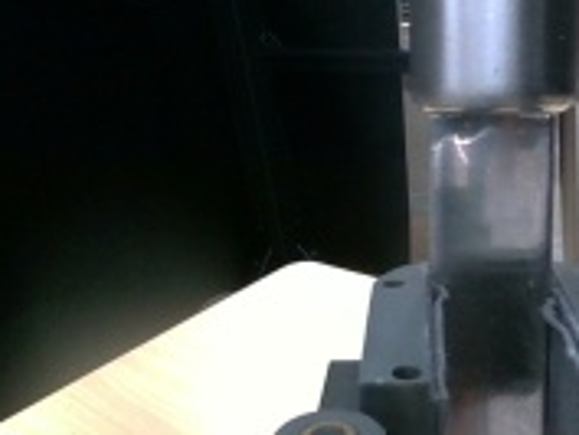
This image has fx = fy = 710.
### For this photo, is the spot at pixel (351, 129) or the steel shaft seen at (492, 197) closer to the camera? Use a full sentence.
Between the spot at pixel (351, 129) and the steel shaft seen at (492, 197), the one more in the foreground is the steel shaft seen at (492, 197).

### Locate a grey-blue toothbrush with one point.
The camera can't see the grey-blue toothbrush from here.

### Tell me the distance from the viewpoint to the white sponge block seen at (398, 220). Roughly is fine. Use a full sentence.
I don't see a white sponge block.

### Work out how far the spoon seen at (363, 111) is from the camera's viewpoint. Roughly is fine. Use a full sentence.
I can't spot any spoon.

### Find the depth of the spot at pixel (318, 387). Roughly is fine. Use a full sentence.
Seen from the camera, the spot at pixel (318, 387) lies at a depth of 54 cm.

